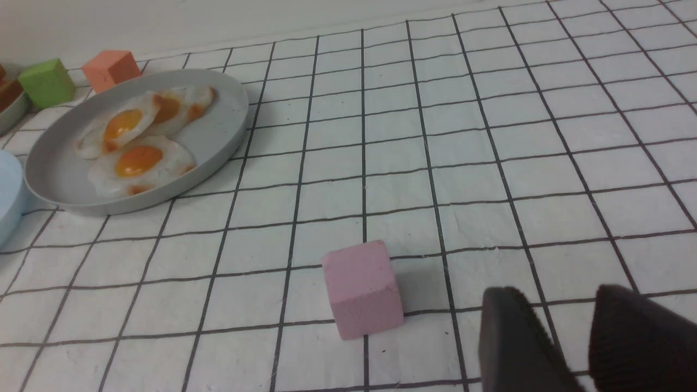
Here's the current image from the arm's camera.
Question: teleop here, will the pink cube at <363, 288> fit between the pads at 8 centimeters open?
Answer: yes

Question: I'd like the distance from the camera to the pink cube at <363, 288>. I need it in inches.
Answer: 9.6 inches

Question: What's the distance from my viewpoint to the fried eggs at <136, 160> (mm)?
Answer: 400 millimeters

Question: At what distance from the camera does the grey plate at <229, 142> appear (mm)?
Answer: 379 millimeters

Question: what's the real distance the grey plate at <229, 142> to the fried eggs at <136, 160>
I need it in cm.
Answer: 8.3 centimeters

